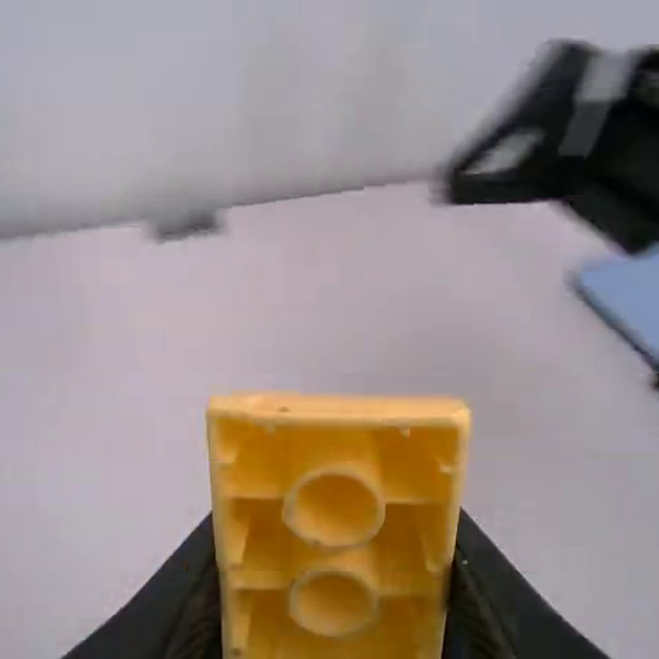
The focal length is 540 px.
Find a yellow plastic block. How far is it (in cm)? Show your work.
Location: (337, 563)
Edges: (213, 525), (457, 525)
Size in the image = 457 - 213 = 244 px
Physical size ~ 3.4 cm
Depth = focal length * physical size / size in the image = 540 * 3.4 / 244 = 7.5 cm
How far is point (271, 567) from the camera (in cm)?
7.6
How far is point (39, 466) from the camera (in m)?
0.302
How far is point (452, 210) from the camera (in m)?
0.626
